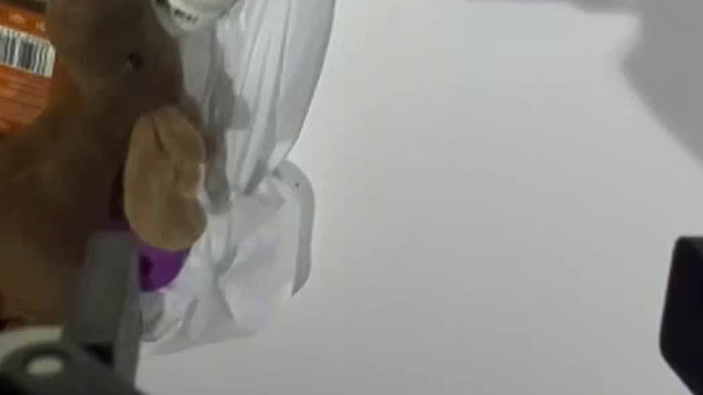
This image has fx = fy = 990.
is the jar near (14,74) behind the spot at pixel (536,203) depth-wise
no
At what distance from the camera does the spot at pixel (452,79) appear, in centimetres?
45.6 cm from the camera.
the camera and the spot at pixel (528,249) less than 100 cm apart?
yes
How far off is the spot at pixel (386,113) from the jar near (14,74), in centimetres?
approx 17.2 cm
